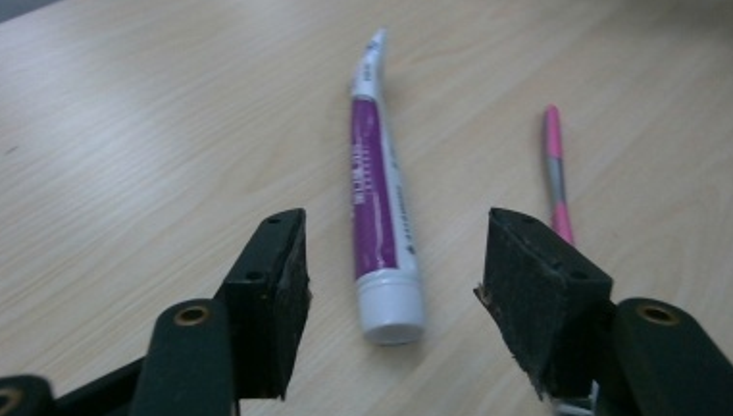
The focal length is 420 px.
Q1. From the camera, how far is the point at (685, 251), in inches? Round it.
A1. approximately 8 in

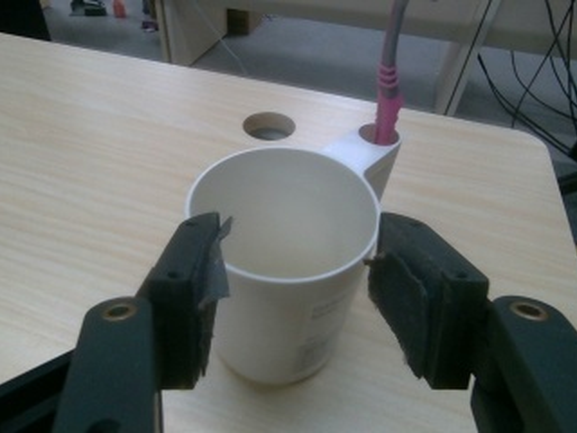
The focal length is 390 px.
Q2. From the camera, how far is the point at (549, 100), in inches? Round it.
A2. approximately 68 in

